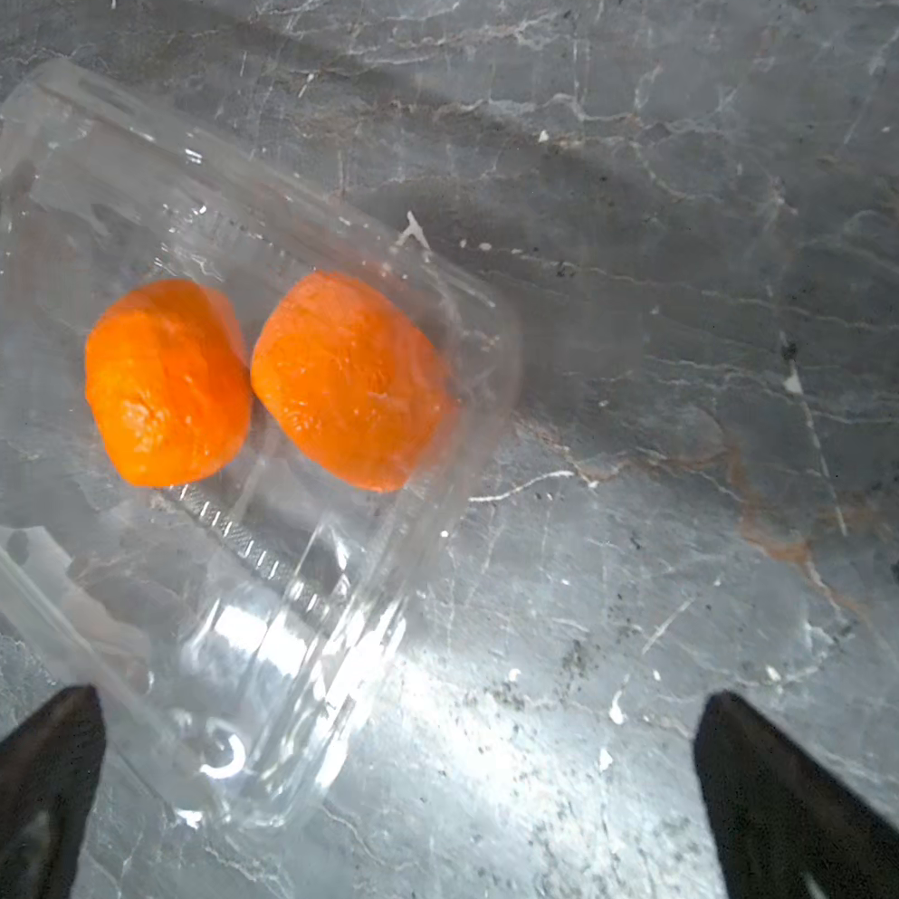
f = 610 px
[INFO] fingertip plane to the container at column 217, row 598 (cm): 9.5
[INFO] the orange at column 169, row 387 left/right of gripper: left
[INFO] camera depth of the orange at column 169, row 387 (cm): 17.6
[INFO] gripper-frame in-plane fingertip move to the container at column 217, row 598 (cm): 6.8 left and 7.4 down
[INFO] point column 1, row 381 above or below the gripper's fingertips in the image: above
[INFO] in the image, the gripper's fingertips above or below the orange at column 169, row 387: below
